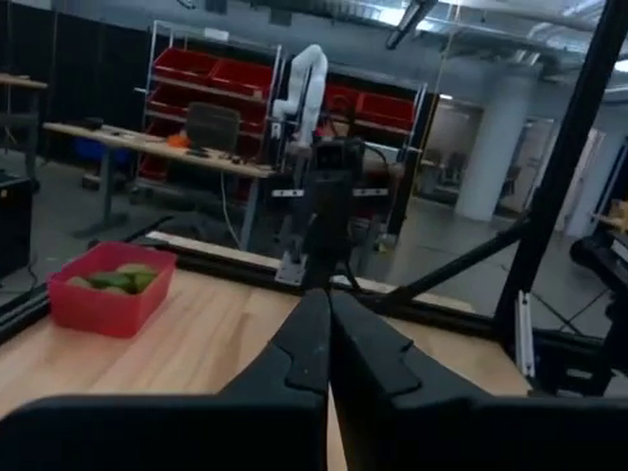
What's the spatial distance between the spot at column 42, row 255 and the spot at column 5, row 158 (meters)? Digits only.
1.81
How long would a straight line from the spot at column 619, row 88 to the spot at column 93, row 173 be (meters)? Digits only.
6.05
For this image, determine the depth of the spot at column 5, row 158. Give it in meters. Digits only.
3.73
